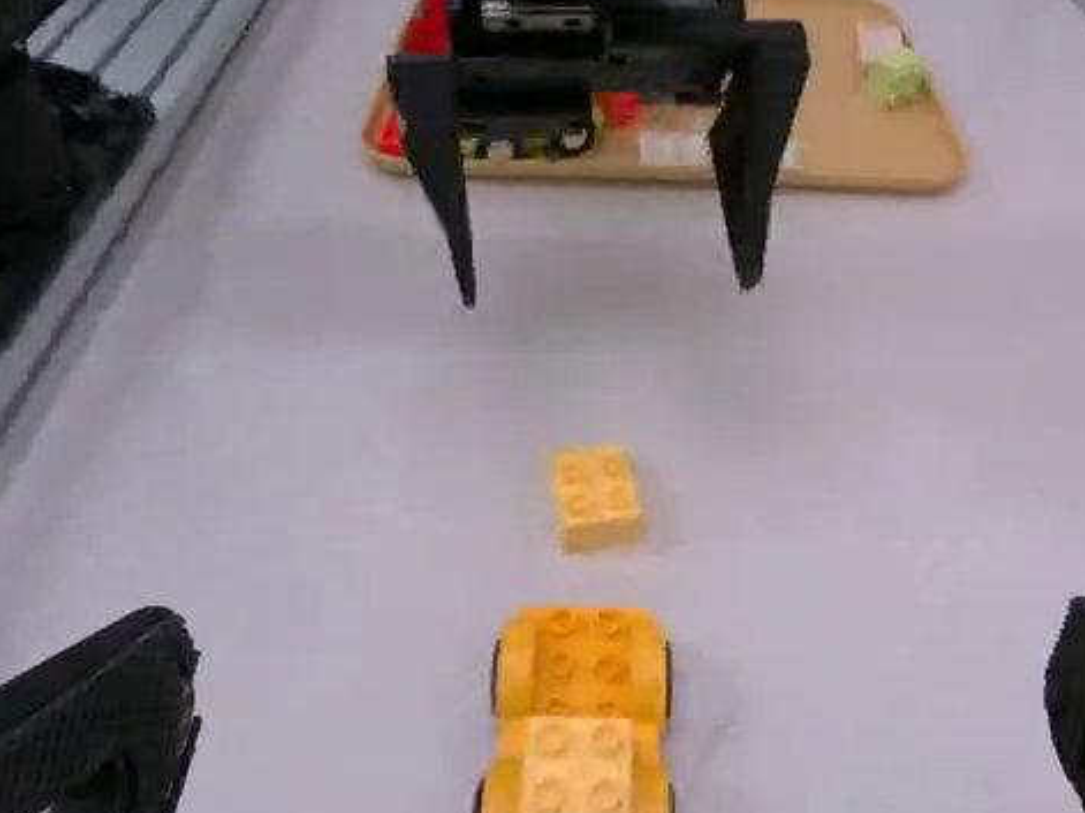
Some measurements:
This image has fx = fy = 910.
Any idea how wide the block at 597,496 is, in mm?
32
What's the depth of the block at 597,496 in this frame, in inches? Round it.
14
